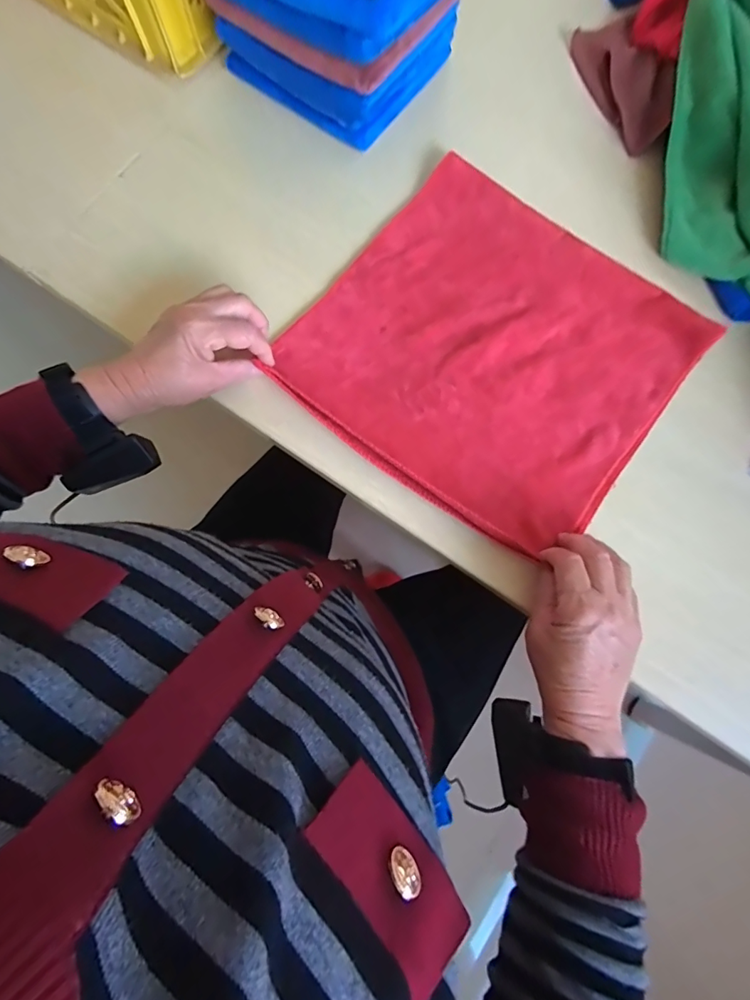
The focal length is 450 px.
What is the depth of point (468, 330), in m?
0.411
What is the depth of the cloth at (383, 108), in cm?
46.7
